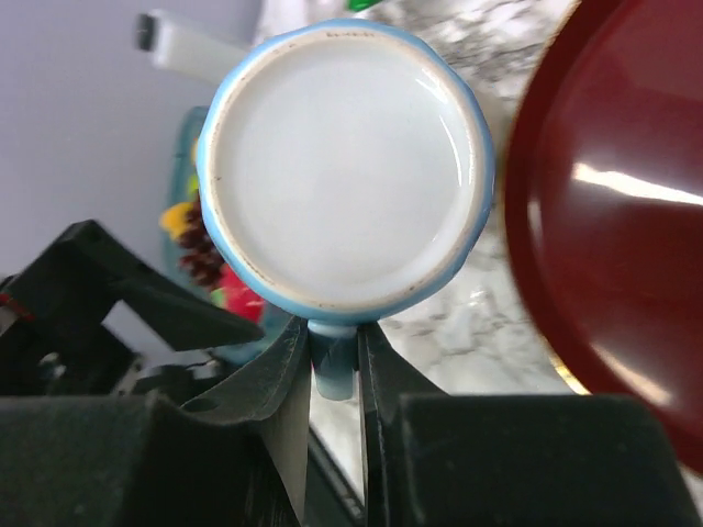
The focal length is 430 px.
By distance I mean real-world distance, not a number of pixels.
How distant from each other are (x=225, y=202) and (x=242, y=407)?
56mm

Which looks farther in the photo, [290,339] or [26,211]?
[26,211]

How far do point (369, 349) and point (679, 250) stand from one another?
208 mm

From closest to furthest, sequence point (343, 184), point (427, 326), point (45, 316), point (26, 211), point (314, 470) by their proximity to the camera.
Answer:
point (343, 184) → point (45, 316) → point (427, 326) → point (314, 470) → point (26, 211)

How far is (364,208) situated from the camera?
108 mm

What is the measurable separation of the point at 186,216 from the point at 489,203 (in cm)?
49.4

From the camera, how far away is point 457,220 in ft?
0.35

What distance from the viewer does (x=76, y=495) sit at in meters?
0.03

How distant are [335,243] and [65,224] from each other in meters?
0.68

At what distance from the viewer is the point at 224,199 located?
0.11 m

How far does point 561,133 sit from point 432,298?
0.15m

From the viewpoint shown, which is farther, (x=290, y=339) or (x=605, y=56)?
(x=605, y=56)

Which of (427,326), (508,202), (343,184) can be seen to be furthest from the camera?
(427,326)

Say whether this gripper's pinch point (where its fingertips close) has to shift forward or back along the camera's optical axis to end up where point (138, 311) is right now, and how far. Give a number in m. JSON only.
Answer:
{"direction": "forward", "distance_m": 0.117}

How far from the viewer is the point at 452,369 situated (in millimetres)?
339

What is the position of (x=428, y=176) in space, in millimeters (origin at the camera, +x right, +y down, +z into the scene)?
(19, -22, 108)

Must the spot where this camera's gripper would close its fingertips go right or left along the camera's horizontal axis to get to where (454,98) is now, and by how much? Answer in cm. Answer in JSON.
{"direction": "right", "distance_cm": 3.1}

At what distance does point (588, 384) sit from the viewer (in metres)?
0.24

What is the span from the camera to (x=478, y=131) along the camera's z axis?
0.11 metres

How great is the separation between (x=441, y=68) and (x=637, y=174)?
0.640ft

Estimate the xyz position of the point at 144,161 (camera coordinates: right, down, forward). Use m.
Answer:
(-0.322, -0.160, 0.658)

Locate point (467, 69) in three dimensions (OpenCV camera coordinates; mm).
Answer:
(90, -156, 341)

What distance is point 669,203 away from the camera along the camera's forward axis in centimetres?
22.9

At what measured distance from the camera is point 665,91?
0.23 meters

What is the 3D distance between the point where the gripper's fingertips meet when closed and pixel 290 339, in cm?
3.5

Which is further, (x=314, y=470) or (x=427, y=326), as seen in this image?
(x=314, y=470)

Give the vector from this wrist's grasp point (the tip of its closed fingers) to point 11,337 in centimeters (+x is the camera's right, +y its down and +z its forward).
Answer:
(-16.8, 1.7, 6.7)
